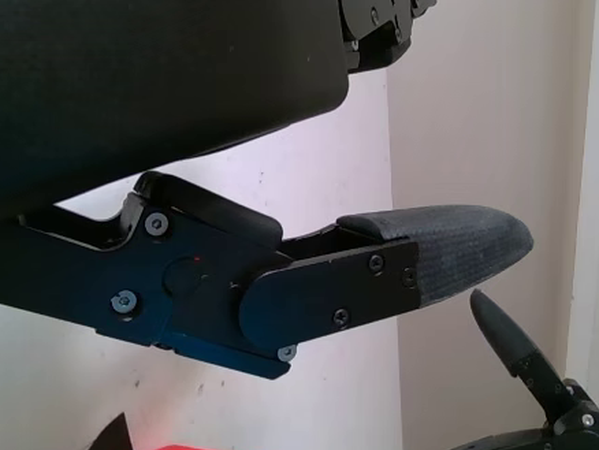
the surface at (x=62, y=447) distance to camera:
7.6 in
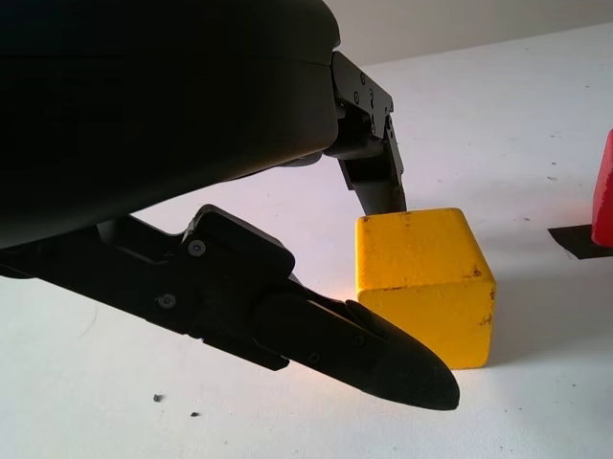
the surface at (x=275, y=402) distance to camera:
6.1 in
